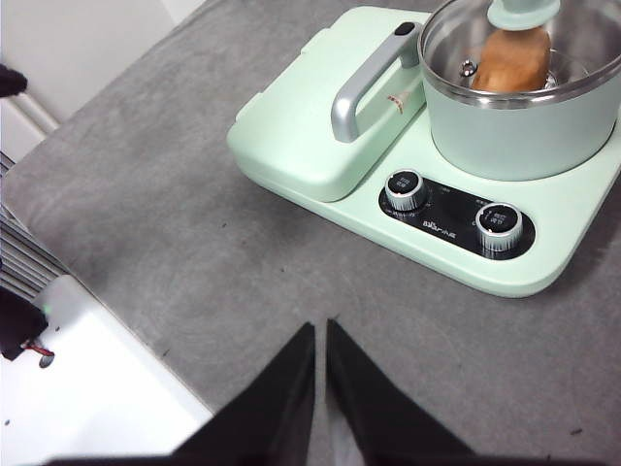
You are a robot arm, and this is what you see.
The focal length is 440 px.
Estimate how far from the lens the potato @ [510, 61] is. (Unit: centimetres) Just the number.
33.5
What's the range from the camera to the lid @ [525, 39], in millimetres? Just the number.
339
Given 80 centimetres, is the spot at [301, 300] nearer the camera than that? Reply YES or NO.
YES
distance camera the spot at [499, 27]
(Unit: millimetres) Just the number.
331
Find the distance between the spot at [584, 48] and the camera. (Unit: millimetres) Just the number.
345
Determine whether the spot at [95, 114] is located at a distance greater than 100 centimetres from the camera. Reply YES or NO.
NO
